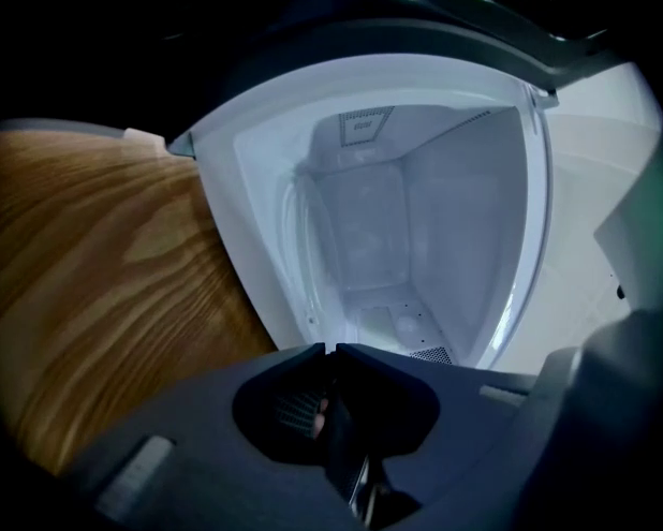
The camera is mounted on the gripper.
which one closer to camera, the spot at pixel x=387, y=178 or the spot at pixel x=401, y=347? The spot at pixel x=401, y=347 sits closer.
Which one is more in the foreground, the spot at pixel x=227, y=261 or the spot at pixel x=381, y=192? That would be the spot at pixel x=227, y=261.
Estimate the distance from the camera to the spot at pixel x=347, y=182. Somewhere near 29.4 cm.
